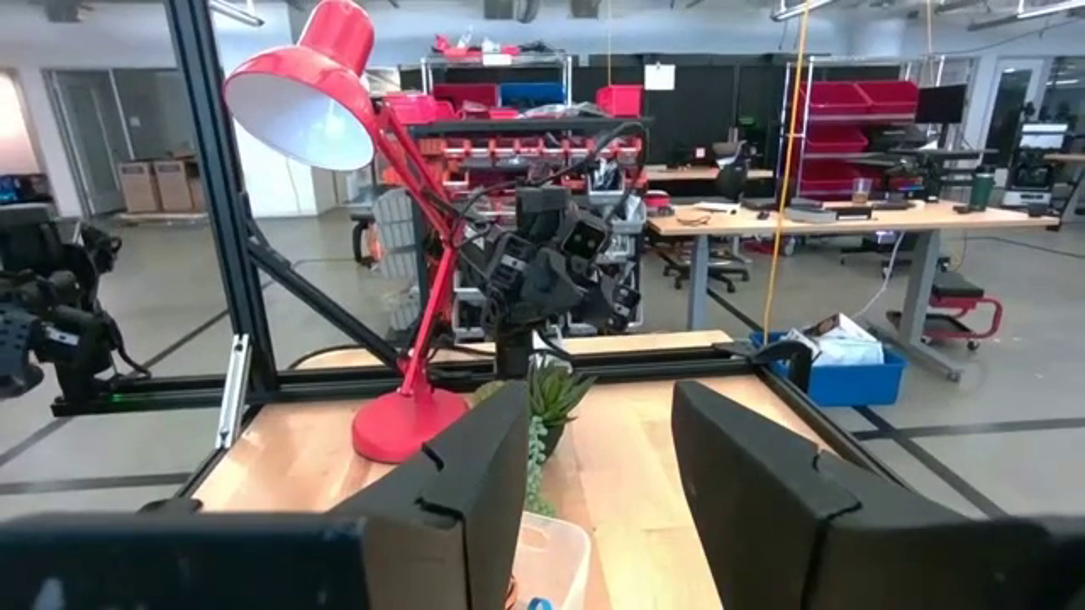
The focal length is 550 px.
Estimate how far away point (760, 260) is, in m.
4.57
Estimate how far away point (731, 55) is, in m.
4.94
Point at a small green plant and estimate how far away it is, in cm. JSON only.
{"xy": [560, 387], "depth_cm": 59.6}
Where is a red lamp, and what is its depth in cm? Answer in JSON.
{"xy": [295, 94], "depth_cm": 43.7}
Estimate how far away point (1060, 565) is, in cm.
3.5
